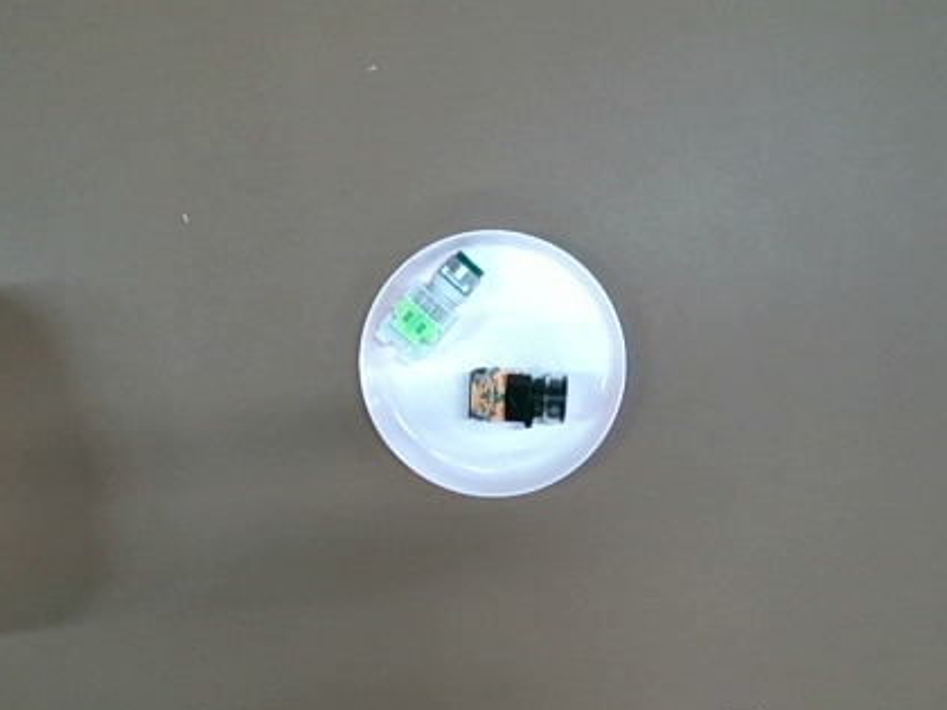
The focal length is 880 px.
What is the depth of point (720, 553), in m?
0.632
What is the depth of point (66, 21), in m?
0.596
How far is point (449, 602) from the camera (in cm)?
64.6
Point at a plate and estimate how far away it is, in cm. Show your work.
Pixel: (540, 316)
Endpoints: (359, 364), (625, 364)
Size in the image = 625 − 359 = 266 px
Real size ≈ 18.5 cm
Depth = focal length × real size ÷ size in the image = 880 × 18.5 ÷ 266 = 61.2 cm
